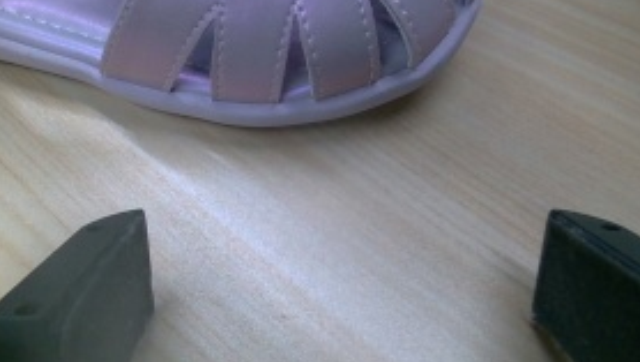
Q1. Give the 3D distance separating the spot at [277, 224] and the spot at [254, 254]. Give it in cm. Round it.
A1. Around 1 centimetre, point to point.

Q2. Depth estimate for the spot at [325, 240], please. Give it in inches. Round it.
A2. 4 inches, roughly.

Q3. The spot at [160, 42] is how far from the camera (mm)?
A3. 108 millimetres, roughly.

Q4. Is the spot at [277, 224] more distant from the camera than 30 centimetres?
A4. No

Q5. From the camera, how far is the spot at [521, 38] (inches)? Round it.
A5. Approximately 6 inches.

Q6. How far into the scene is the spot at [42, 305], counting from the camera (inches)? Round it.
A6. 2 inches or so.

